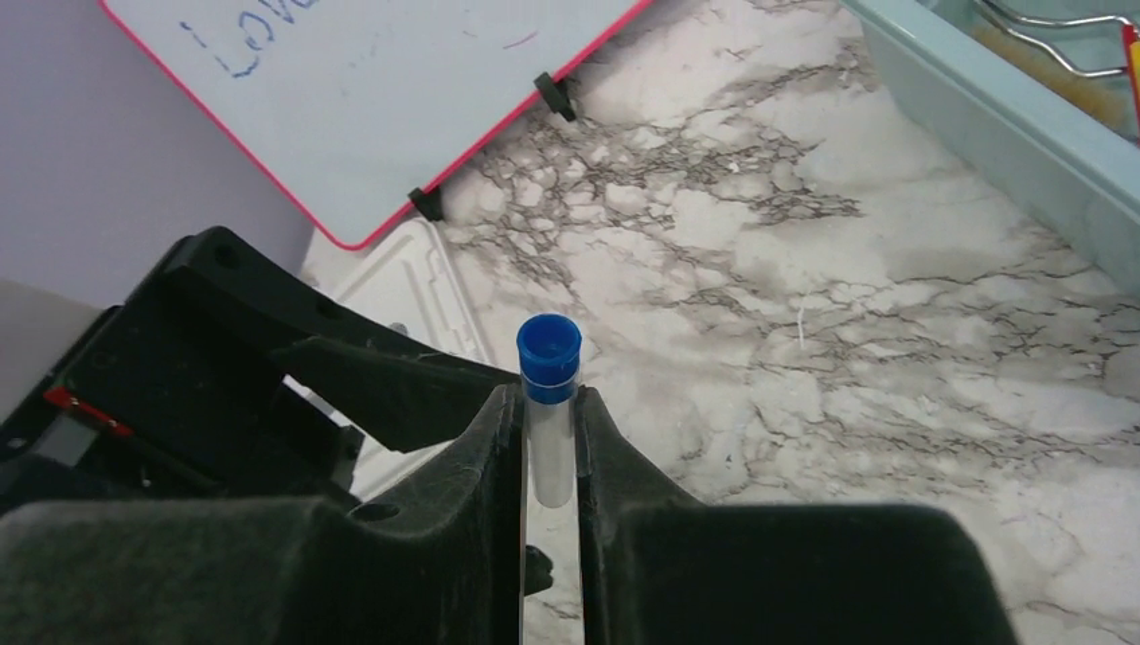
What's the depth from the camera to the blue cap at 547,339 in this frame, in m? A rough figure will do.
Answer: 0.12 meters
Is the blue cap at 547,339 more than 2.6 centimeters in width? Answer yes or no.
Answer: no
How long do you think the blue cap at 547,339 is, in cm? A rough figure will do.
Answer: 2 centimeters
